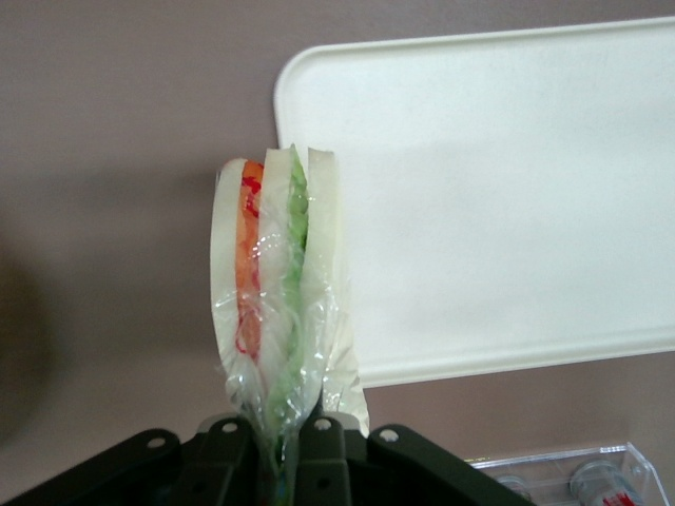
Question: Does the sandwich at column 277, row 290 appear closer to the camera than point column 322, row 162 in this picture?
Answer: yes

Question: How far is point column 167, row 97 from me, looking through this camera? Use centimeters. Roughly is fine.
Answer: about 27 cm

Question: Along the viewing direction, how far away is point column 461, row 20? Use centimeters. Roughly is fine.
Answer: about 27 cm

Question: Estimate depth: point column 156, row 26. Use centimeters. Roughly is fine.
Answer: about 26 cm

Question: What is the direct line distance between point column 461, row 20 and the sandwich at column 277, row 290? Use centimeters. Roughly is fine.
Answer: about 24 cm

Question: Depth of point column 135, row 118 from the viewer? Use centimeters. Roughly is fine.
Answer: about 28 cm

